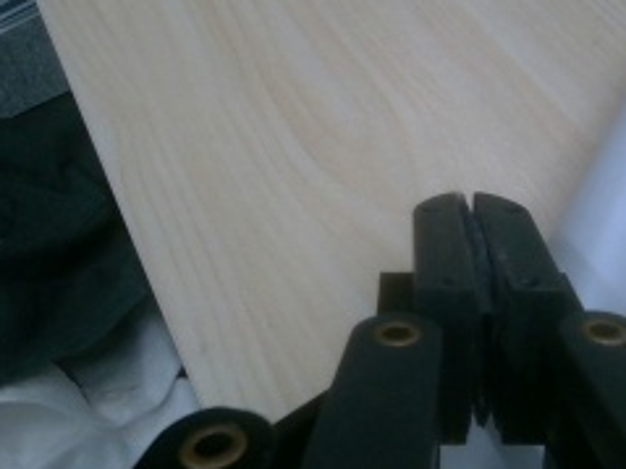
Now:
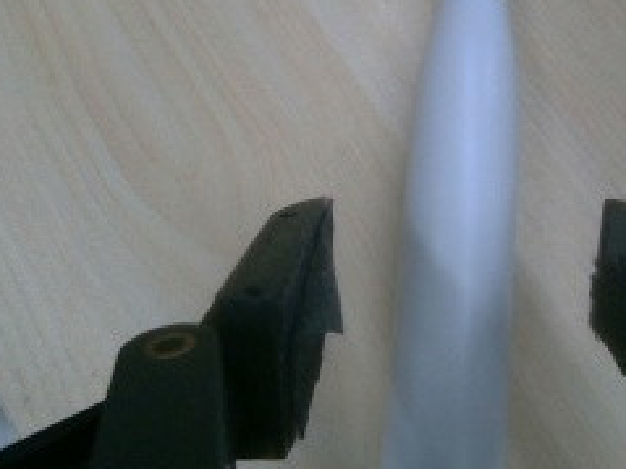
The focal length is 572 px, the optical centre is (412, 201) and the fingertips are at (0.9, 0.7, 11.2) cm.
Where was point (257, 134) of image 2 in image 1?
[426, 110]
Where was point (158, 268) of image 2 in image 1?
[333, 226]
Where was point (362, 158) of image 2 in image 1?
[528, 127]
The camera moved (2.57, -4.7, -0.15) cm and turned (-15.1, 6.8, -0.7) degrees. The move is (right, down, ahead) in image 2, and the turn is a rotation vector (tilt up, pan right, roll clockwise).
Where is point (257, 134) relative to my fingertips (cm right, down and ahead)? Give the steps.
In image 1: (426, 110)
Lens distortion: small
With the camera's turn undone = (426, 110) rotated by (15.1, -6.8, 0.7) degrees = (358, -57)
Disparity in y = -57 - 134 = -191 px
Pixels from centre = -57 - 201 = -258 px
Depth = (focal length * move down - pixels from centre * move ahead) / disparity = (572 * (-4.7) - (-258) * (-0.15)) / (-191) = (-2688.4 - 38.7) / (-191) = -2727.1 / (-191) = 14.3 cm
Right of the camera = (x - centre x) * depth / focal length = (257 - 412) * 14.3 / 572 = -3.9 cm
Down from the camera = (y - centre y) * depth / focal length = (134 - 201) * 14.3 / 572 = -1.7 cm
From the fingertips = (right, down, depth) - fingertips = (-3.9, -1.7, 14.3) - (0.9, 0.7, 11.2) = (-4.8, -2.4, 3.1) cm
Is that point where the fingertips would close? no
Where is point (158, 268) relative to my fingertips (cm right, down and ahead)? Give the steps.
In image 1: (333, 226)
Lens distortion: small
With the camera's turn undone = (333, 226) rotated by (15.1, -6.8, 0.7) degrees = (260, 70)
Disparity in y = 70 - 268 = -198 px
Pixels from centre = 70 - 201 = -131 px
Depth = (focal length * move down - pixels from centre * move ahead) / disparity = (572 * (-4.7) - (-131) * (-0.15)) / (-198) = (-2688.4 - 19.65) / (-198) = -2708.05 / (-198) = 13.7 cm
Right of the camera = (x - centre x) * depth / focal length = (158 - 412) * 13.7 / 572 = -6.1 cm
Down from the camera = (y - centre y) * depth / focal length = (268 - 201) * 13.7 / 572 = 1.6 cm
From the fingertips = (right, down, depth) - fingertips = (-6.1, 1.6, 13.7) - (0.9, 0.7, 11.2) = (-7.0, 0.9, 2.5) cm
Is that point where the fingertips would close? no
